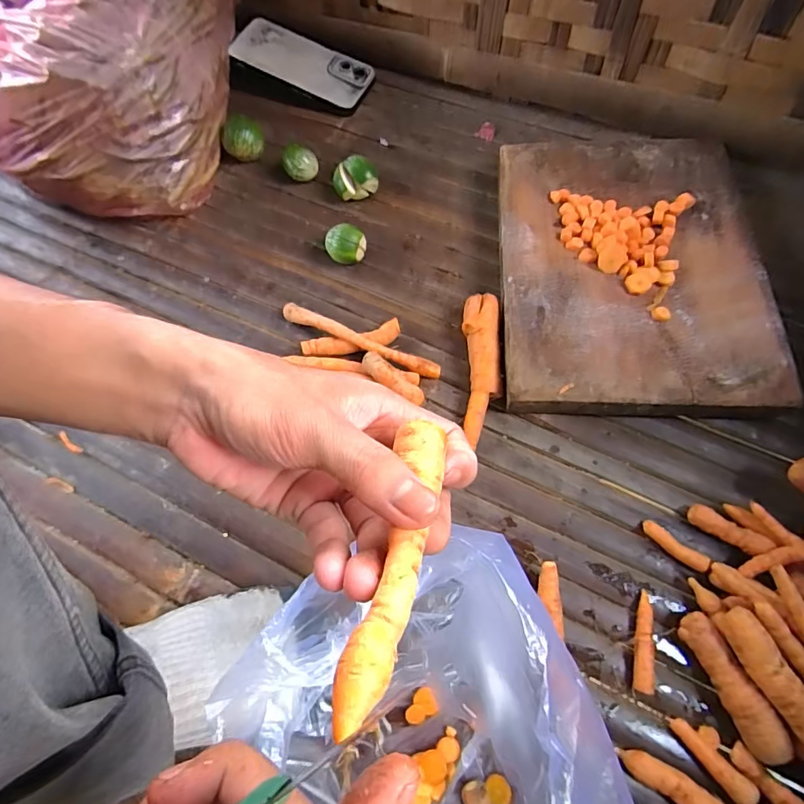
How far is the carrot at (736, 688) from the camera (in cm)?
32.6
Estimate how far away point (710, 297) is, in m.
0.428
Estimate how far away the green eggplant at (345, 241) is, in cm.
47.8
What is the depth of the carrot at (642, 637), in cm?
34.8
